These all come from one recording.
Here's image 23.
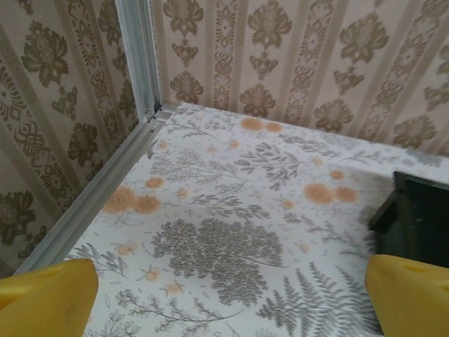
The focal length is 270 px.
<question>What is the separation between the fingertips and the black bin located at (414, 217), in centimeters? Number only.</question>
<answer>26.4</answer>
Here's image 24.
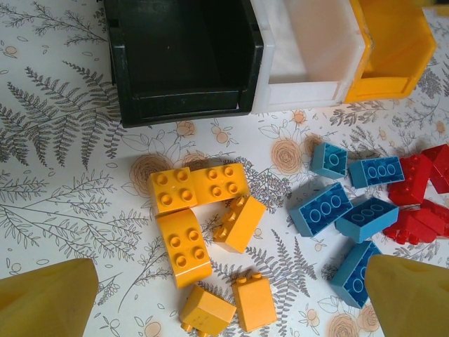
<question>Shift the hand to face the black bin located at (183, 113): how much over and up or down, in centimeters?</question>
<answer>4.0 left, then 1.1 up</answer>
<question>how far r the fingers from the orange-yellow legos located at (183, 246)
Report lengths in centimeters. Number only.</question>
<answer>14.2</answer>
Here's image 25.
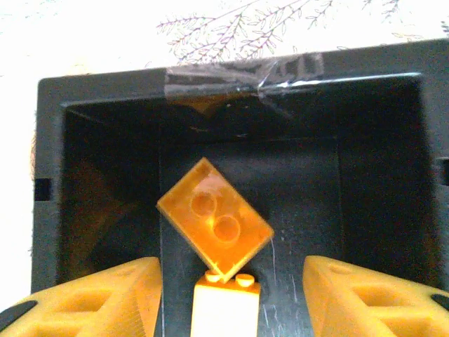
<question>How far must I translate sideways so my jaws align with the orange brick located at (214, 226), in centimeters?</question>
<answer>0.8 left</answer>
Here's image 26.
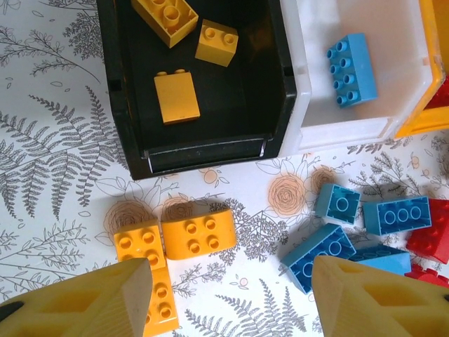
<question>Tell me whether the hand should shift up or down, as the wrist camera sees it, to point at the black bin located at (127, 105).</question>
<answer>up</answer>
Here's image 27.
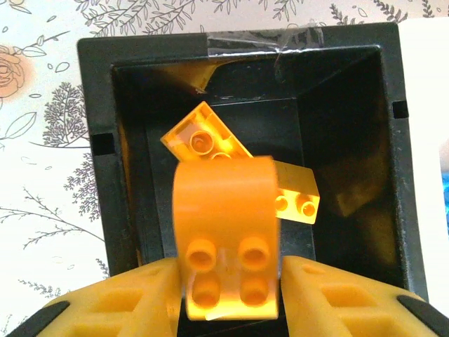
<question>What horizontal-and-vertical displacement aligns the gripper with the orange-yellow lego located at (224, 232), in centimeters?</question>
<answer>0.2 left, then 2.1 up</answer>
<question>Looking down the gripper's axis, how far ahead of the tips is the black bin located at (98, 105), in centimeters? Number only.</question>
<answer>1.9</answer>
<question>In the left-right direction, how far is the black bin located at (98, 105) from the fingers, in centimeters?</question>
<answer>4.4 left</answer>
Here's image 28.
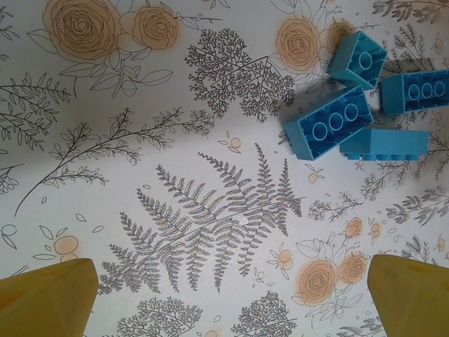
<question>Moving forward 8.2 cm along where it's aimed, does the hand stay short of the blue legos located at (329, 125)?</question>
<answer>Yes</answer>
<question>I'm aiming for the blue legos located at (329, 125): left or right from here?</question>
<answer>right</answer>
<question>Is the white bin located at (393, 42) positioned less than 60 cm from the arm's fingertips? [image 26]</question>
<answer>Yes</answer>
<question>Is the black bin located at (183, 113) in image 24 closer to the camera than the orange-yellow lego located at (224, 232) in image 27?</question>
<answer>No</answer>
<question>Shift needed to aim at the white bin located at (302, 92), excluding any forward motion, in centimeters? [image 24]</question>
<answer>7.5 right, then 2.0 up</answer>
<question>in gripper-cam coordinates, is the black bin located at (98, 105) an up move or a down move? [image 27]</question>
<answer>up</answer>
